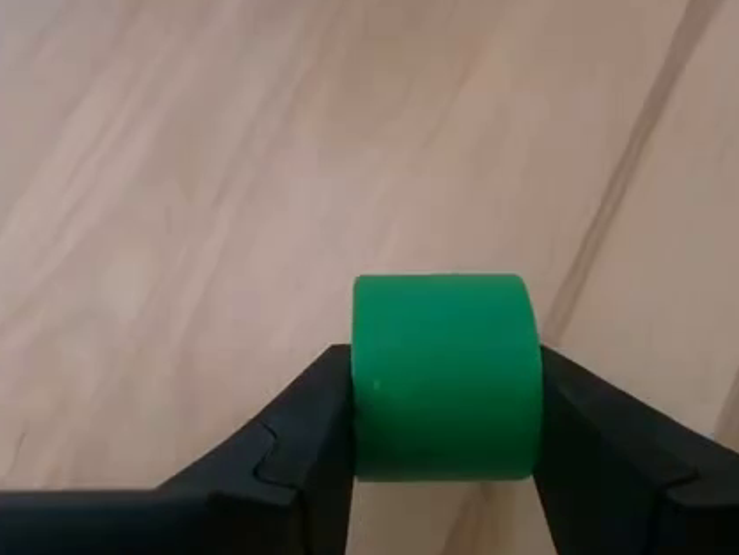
**Question:** I'd like the distance from the camera to the short green block at pixel column 445, row 376. [centimetres] A rough figure will do.
**Answer:** 9

**Question:** So how far away from us is pixel column 622, row 119 in this picture (centimetres)? A rough figure will do.
**Answer:** 15

**Question:** What depth would a depth sensor at the camera report for pixel column 321, row 447 (centimetres)? A rough figure will do.
**Answer:** 7

